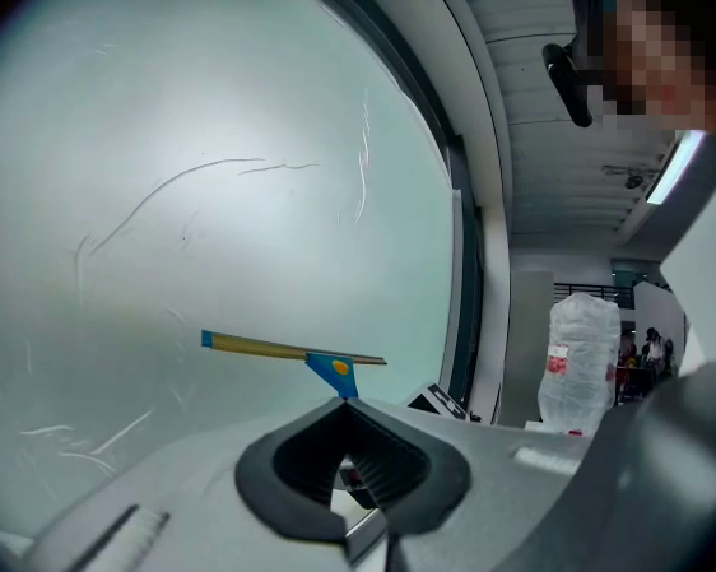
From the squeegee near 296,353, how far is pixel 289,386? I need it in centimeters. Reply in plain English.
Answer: The squeegee near 296,353 and pixel 289,386 sit about 4.6cm from each other.
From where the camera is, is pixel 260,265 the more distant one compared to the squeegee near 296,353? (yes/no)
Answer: No.
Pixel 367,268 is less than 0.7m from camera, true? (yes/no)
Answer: Yes.
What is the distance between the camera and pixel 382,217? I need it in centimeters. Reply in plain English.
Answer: In this image, the depth of pixel 382,217 is roughly 41.0cm.
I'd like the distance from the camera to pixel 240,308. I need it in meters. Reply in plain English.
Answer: Pixel 240,308 is at a depth of 0.180m.
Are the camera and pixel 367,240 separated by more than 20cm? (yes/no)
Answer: Yes.
